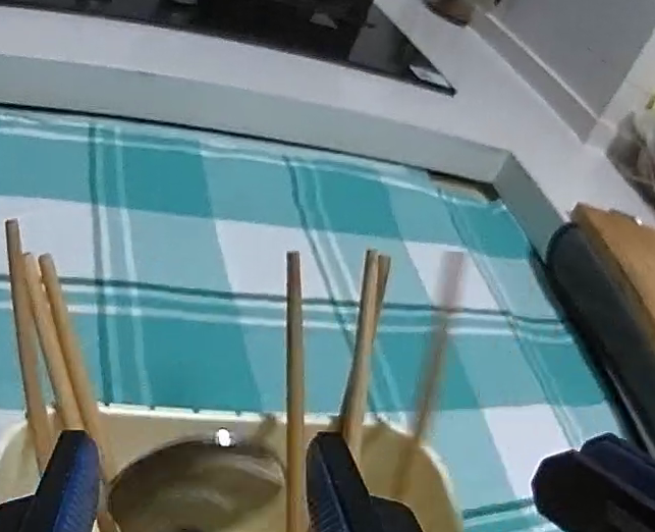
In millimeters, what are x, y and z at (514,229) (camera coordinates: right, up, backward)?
(206, 40, -665)

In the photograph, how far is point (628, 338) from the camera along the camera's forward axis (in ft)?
1.715

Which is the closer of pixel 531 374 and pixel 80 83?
pixel 80 83

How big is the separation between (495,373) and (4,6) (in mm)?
529

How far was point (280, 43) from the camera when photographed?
625 mm

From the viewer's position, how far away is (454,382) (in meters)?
0.458

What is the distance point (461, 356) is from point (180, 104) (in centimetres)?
31.1

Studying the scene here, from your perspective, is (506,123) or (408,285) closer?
(408,285)

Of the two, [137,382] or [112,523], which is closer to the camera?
[112,523]

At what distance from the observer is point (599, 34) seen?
830mm

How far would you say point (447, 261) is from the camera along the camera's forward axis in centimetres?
56.7

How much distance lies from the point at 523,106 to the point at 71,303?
0.692 m

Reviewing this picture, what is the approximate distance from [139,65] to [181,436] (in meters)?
0.382

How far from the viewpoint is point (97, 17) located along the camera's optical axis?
526mm

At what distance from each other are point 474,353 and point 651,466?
341 mm

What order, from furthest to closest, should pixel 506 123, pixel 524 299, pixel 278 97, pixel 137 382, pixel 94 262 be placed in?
pixel 506 123 → pixel 524 299 → pixel 278 97 → pixel 94 262 → pixel 137 382

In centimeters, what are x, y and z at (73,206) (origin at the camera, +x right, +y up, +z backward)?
(-17.7, 4.3, -41.7)

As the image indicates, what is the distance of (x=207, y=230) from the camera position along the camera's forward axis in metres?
0.462

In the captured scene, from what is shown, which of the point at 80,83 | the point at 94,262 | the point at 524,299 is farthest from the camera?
the point at 524,299

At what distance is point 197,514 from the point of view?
0.707 feet

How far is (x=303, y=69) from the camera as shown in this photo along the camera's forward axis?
1.987ft

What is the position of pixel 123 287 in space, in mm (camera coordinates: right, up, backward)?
(-129, -14, -386)

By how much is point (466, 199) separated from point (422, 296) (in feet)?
0.639
